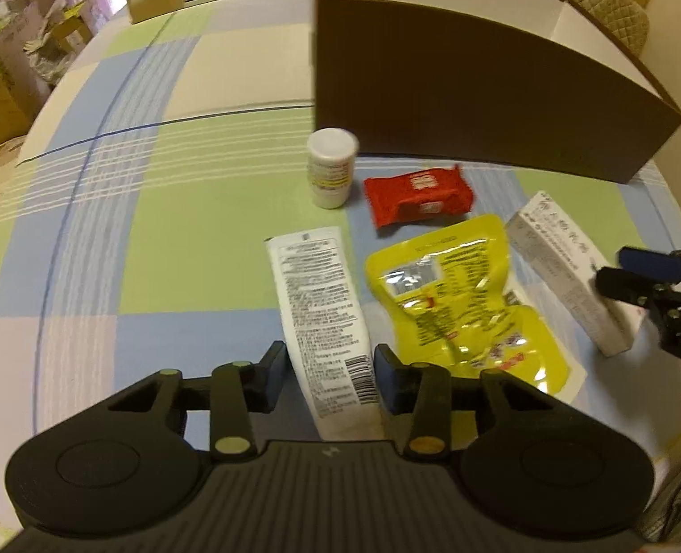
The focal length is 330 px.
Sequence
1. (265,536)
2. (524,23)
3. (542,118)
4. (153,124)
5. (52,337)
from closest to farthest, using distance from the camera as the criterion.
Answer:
(265,536)
(52,337)
(542,118)
(153,124)
(524,23)

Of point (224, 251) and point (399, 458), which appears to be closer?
point (399, 458)

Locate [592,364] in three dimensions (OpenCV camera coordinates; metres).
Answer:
(0.176, 0.062, 0.177)

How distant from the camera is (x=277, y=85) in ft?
0.86

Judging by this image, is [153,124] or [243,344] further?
[153,124]

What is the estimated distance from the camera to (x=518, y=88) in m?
0.17

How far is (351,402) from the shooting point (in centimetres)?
14.7

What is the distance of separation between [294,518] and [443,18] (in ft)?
0.66

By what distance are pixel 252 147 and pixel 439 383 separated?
21.1cm

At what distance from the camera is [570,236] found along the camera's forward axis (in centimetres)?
18.5

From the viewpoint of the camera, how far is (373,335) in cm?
17.8

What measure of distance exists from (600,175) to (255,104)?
336 mm

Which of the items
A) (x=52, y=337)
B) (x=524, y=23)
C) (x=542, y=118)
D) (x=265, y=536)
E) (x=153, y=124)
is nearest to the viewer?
(x=265, y=536)

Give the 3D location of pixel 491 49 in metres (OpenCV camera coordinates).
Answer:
(0.087, -0.128, 0.142)

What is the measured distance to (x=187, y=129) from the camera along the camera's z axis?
23.5cm

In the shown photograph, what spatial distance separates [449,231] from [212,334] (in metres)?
0.14

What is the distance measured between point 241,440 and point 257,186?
18.3 cm

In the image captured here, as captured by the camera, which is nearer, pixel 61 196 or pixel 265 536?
pixel 265 536

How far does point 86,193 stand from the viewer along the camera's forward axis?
0.673 feet

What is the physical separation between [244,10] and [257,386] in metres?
0.47

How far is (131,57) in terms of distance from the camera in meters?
0.28

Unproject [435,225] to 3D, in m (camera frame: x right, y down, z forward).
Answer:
(0.062, -0.033, 0.210)

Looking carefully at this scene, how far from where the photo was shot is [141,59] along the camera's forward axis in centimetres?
28.0
